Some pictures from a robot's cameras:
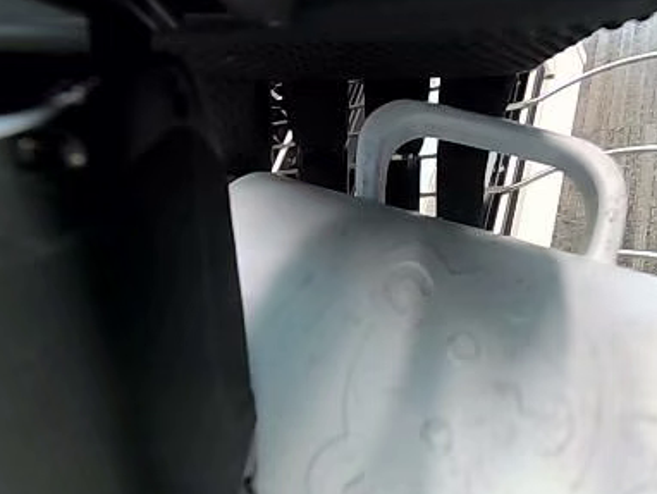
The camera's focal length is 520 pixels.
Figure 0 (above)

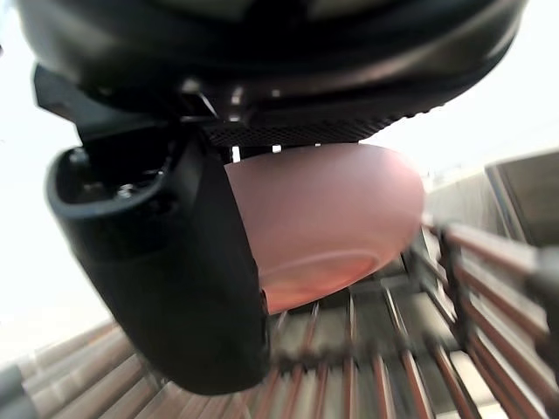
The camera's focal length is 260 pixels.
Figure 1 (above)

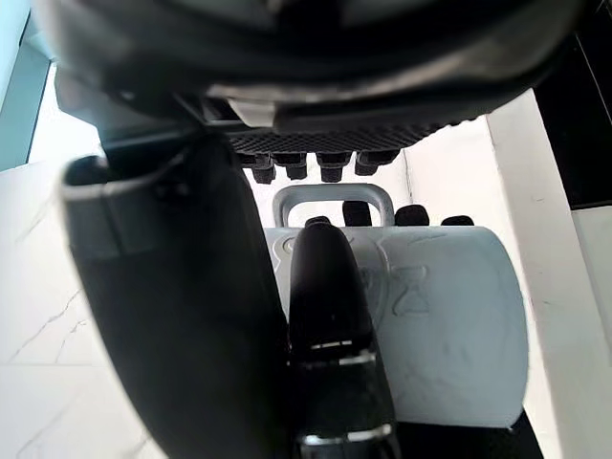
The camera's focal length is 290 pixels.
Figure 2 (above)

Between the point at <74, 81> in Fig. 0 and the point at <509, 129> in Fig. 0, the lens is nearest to the point at <74, 81> in Fig. 0.
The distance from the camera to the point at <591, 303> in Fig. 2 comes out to 18.4 cm.
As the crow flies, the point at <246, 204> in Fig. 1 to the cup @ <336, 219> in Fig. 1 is 2.9 cm.
